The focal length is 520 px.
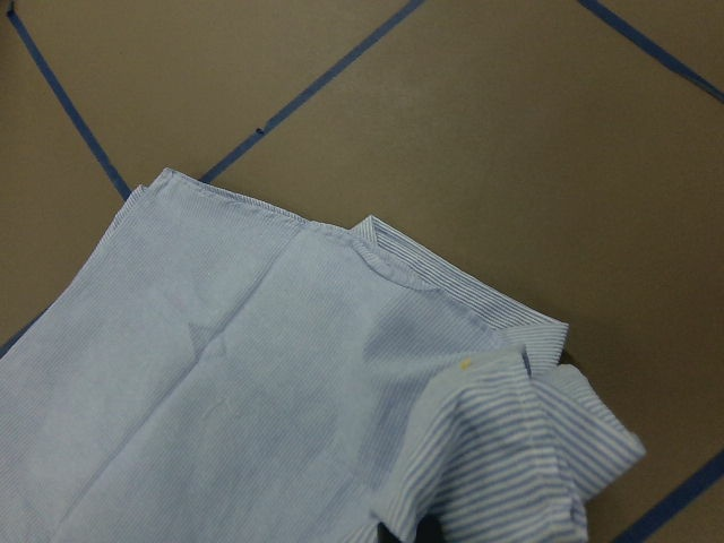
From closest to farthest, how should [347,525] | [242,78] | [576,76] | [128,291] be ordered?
[347,525]
[576,76]
[128,291]
[242,78]

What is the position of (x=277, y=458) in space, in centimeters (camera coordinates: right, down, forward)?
(-5.9, 13.1, 36.3)

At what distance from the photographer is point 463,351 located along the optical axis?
33.8 centimetres

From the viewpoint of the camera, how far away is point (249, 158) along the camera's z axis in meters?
0.44

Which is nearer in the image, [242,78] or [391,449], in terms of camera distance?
[391,449]

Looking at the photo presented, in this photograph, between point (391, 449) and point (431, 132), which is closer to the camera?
point (391, 449)

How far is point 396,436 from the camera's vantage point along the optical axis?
0.34 m

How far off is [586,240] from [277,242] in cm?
21.7

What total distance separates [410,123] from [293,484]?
0.28 m

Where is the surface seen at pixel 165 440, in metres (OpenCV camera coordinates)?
(-0.145, 0.126, 0.385)

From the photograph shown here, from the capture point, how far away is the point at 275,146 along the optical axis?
17.31 inches

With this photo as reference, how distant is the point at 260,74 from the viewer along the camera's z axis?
0.47 meters

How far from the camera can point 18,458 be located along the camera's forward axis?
407mm

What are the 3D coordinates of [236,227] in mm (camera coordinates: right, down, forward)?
(-97, -32, 402)

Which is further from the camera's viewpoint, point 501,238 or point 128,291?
point 128,291

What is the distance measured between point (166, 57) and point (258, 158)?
159 mm

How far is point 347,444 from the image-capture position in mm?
354

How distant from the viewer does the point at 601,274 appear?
0.35m

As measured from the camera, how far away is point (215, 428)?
0.38 meters

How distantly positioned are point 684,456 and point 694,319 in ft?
0.27

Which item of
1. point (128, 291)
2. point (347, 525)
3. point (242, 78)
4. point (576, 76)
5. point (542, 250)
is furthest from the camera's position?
point (242, 78)

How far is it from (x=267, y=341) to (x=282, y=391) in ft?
0.12
